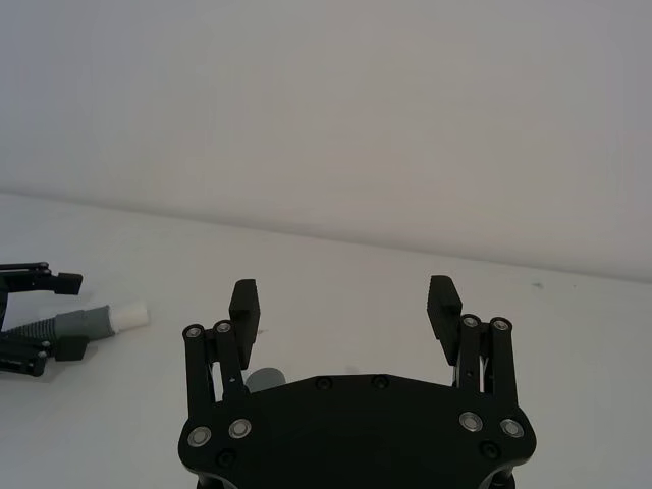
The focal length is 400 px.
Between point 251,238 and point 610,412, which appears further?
point 251,238

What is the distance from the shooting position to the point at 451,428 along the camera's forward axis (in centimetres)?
10.1

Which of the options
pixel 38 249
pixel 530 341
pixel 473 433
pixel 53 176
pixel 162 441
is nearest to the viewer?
pixel 473 433

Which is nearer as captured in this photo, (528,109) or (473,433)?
(473,433)

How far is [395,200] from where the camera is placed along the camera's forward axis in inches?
15.87

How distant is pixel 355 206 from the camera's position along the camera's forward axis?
1.373 ft

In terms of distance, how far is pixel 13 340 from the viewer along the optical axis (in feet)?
0.85

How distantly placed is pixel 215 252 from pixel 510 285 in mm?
286

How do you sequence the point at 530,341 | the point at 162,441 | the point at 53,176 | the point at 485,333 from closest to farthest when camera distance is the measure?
the point at 485,333, the point at 162,441, the point at 530,341, the point at 53,176

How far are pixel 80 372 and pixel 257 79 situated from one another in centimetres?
28.6

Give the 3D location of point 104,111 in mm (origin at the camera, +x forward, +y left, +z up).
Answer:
(435, 245, 146)

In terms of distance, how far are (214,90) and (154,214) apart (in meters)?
0.18

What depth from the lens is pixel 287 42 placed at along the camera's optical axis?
35.3cm

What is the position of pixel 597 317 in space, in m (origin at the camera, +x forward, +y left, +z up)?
(0.342, -0.233, -0.063)

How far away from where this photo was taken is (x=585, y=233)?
1.221 feet

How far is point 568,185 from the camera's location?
1.169 ft

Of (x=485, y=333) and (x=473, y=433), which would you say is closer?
(x=473, y=433)

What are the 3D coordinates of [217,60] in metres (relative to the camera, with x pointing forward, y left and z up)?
(0.378, 0.105, 0.175)

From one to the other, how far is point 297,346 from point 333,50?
0.25 metres

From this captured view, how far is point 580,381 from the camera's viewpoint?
28.6 cm

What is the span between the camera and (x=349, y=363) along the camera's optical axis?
29.2 centimetres

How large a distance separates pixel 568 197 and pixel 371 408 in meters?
0.34

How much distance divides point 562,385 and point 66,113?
54.8cm
